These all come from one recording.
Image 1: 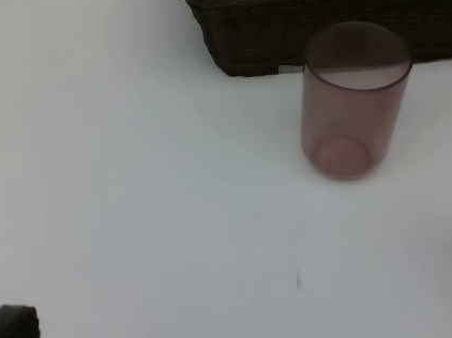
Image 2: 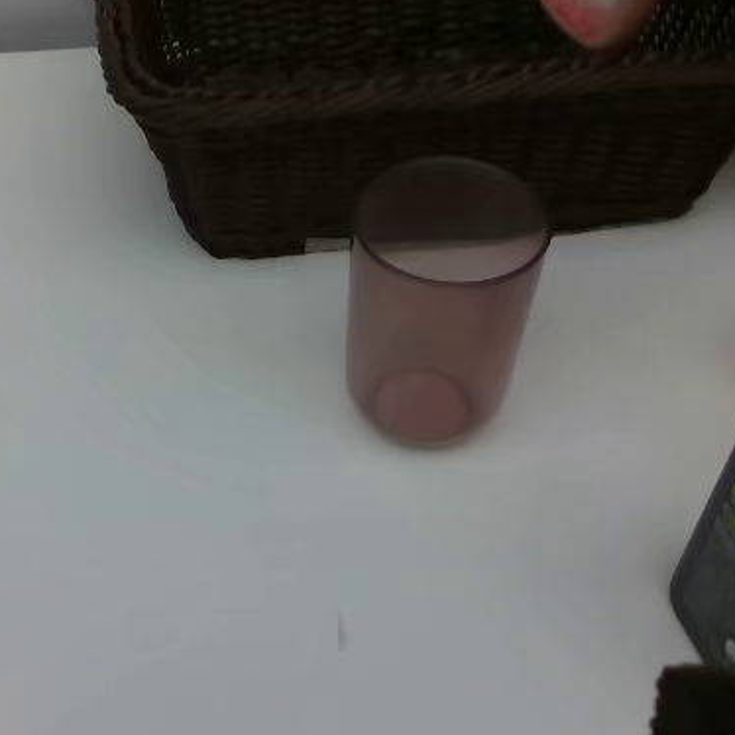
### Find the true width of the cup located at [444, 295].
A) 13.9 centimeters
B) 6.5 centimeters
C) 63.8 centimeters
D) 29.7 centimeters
B)

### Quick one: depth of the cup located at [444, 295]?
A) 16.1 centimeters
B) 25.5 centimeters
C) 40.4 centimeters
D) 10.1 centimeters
C)

